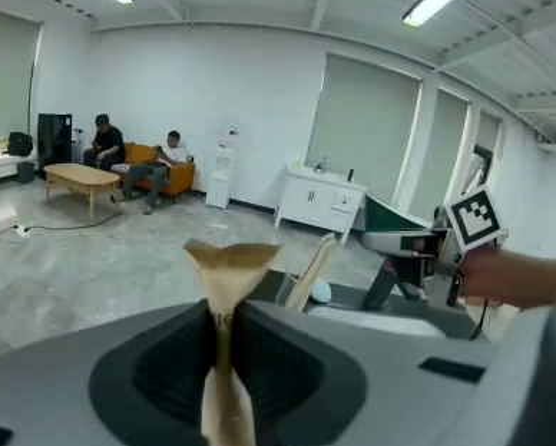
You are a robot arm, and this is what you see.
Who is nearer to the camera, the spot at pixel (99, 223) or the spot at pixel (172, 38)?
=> spot at pixel (99, 223)
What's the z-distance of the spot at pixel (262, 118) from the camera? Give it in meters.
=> 2.86
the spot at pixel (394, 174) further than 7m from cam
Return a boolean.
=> false
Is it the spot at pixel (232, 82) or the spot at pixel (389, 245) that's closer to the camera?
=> spot at pixel (389, 245)
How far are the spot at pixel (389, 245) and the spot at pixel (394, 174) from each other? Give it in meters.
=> 3.45
